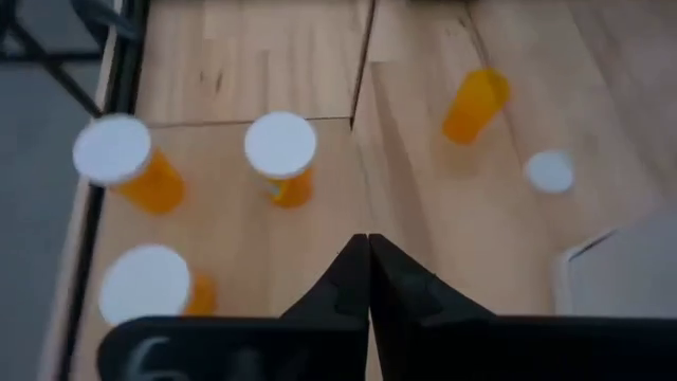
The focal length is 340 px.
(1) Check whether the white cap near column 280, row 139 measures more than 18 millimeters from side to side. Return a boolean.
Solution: true
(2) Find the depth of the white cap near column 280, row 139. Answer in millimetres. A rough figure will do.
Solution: 211
